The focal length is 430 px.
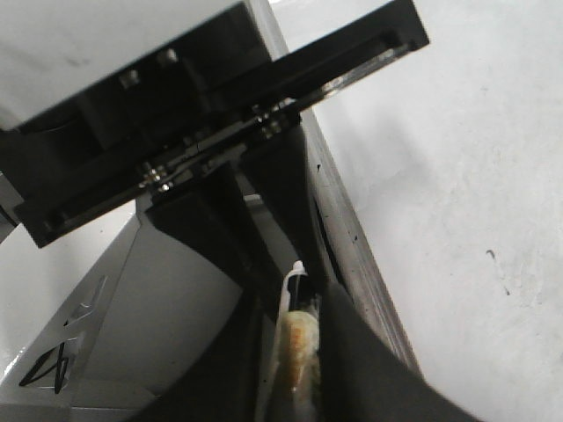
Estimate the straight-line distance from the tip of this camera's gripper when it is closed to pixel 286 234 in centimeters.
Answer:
4.3

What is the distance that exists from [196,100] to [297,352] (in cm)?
7.3

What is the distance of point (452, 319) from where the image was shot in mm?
204

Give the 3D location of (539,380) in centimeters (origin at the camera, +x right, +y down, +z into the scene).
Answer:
(10.1, 7.1, 17.2)

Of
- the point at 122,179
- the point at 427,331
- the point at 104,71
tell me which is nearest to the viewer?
the point at 104,71

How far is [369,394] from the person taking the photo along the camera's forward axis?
0.215 ft

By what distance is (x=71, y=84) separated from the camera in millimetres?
85

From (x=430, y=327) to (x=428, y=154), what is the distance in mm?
93

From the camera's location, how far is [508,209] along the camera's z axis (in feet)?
0.654

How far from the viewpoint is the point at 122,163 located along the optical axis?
140mm

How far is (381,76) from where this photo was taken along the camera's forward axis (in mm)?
283

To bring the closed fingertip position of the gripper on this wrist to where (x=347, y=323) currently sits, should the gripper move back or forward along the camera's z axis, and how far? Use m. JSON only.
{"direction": "back", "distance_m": 0.029}

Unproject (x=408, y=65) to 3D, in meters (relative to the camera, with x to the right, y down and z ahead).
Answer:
(0.077, -0.085, 0.269)

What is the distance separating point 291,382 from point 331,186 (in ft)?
0.646

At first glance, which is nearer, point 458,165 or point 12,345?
point 458,165

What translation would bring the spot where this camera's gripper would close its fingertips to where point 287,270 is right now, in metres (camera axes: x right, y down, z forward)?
(0.000, 0.000, 0.082)

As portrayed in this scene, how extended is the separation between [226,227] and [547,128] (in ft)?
0.497

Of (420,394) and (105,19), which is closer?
(420,394)

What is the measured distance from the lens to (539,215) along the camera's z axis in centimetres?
18.9

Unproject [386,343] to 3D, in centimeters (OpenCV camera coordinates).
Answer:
(5.2, 7.3, 22.3)

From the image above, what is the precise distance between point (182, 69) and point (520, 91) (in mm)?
169

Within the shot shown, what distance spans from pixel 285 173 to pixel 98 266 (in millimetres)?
306

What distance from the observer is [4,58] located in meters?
0.075

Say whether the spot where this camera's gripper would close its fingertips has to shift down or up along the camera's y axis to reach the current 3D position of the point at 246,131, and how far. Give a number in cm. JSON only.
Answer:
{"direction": "up", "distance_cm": 5.4}

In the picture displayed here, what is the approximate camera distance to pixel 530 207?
19.2cm

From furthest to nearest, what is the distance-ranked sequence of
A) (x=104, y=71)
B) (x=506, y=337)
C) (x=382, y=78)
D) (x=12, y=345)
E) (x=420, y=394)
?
(x=12, y=345) > (x=382, y=78) > (x=506, y=337) > (x=104, y=71) > (x=420, y=394)
